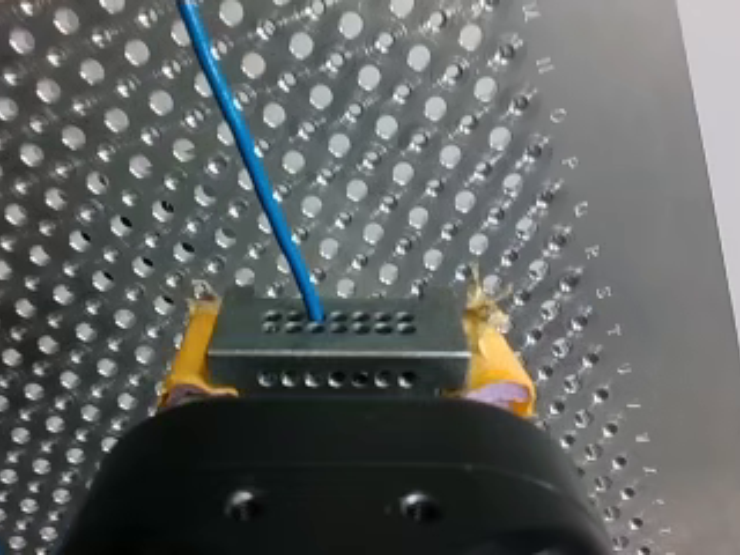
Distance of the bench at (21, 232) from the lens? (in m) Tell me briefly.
Roughly 0.294 m from the viewpoint.

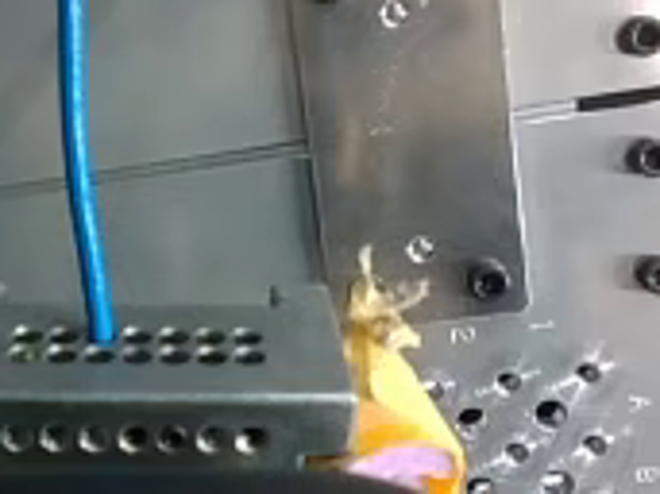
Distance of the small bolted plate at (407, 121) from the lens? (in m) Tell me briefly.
Roughly 0.304 m from the viewpoint.

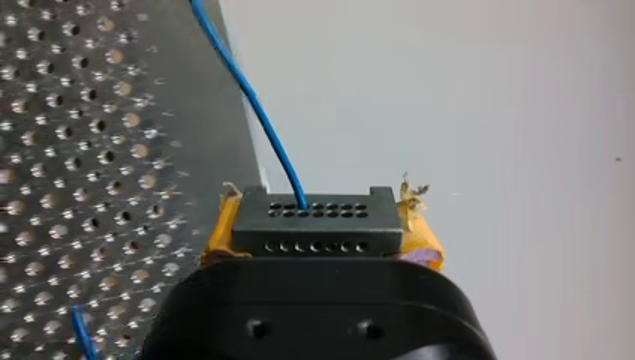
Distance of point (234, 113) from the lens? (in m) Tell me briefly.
Roughly 0.300 m from the viewpoint.

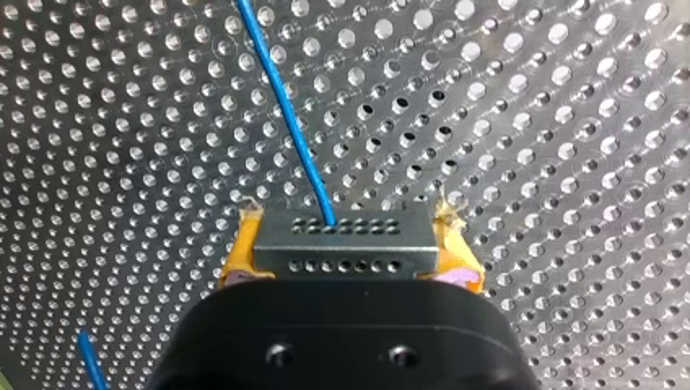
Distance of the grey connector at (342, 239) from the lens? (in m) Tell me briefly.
Roughly 0.114 m from the viewpoint.

